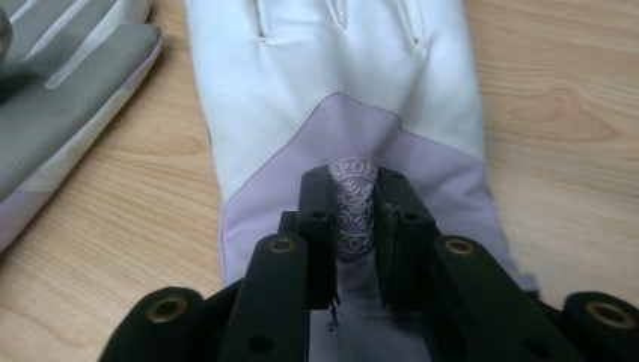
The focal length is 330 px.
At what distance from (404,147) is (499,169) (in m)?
0.049

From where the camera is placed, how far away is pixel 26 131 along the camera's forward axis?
0.146 m

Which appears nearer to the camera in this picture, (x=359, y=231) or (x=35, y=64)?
(x=359, y=231)

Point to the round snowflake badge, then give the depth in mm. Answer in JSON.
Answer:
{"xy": [354, 207], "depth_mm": 92}

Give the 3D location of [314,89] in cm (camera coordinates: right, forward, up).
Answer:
(-0.1, 9.6, 2.7)

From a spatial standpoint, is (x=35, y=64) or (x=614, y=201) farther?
(x=35, y=64)

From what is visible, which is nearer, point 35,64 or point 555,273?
point 555,273

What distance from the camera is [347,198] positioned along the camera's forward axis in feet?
0.303

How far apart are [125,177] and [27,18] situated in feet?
0.387

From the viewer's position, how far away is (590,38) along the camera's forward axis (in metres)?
0.147

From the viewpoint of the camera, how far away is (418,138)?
10.9cm

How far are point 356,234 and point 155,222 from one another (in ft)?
0.328

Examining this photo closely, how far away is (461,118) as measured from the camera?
108 mm

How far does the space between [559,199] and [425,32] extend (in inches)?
3.16

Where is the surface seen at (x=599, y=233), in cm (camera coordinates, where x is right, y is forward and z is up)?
(10.0, 11.6, -1.9)

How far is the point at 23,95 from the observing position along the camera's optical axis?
155 millimetres

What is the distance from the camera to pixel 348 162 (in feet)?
0.306

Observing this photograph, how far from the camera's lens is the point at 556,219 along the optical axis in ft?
0.394
